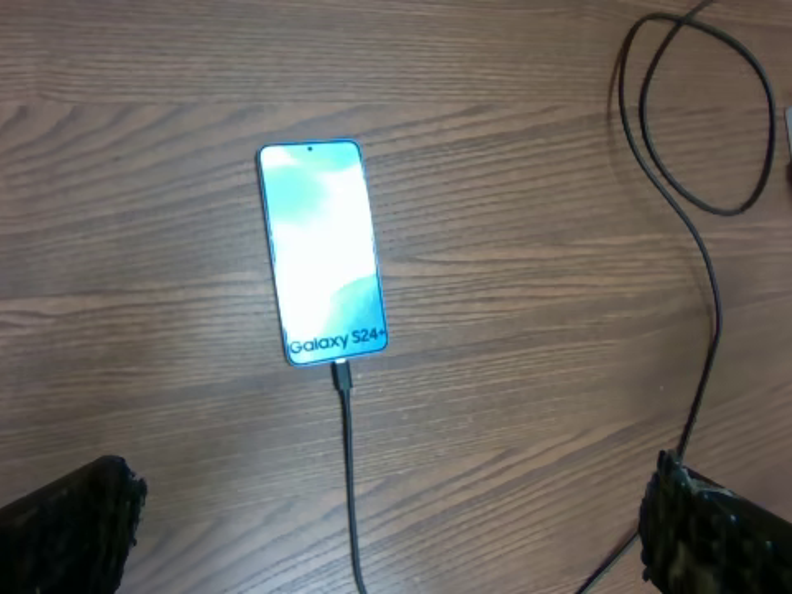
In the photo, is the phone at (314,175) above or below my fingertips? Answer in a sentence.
In the photo, the phone at (314,175) is above the fingertips.
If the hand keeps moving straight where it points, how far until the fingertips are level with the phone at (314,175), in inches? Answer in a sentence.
The forward offset of the phone at (314,175) from the gripper's fingertips along the approach axis is 12.3 inches.
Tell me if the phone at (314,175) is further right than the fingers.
No
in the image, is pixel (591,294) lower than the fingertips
No.
